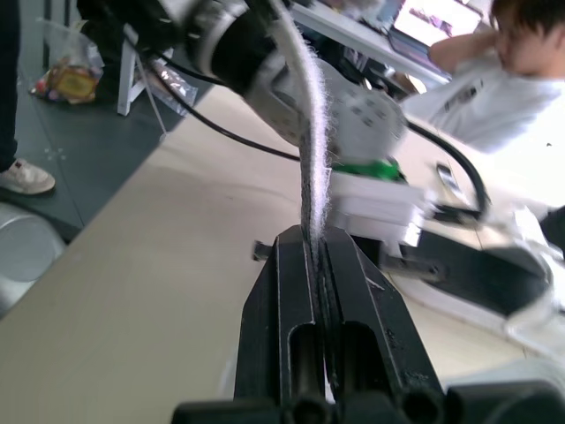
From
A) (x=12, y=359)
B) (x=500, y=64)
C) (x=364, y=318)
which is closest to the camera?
(x=364, y=318)

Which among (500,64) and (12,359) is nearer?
(12,359)

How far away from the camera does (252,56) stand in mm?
222

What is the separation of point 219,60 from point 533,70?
3.199 feet

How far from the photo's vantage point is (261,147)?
1.222 feet

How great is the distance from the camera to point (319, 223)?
0.08 m

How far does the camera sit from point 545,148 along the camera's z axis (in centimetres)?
95.9

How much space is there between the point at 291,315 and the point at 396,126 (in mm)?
164

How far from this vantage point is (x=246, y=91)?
237 millimetres

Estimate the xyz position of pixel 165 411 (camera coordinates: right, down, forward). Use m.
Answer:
(-0.061, 0.101, 0.174)

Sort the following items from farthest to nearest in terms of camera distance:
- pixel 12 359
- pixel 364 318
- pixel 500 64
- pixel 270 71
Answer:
pixel 500 64
pixel 270 71
pixel 12 359
pixel 364 318

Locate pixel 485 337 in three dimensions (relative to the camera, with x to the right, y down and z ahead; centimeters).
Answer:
(19.0, 11.5, 31.7)

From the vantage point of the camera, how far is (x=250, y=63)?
0.22 metres

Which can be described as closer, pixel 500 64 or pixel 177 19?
pixel 177 19

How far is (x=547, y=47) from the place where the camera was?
0.82 m

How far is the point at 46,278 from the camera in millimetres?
190

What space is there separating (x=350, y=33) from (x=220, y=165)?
106.6 cm

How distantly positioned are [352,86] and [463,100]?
0.95 meters

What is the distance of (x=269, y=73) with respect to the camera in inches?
8.70

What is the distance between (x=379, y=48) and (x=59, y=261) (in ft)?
4.20

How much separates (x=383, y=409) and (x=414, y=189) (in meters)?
0.15

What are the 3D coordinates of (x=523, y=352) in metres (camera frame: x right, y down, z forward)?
(0.225, 0.128, 0.317)

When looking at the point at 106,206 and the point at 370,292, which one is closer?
the point at 370,292
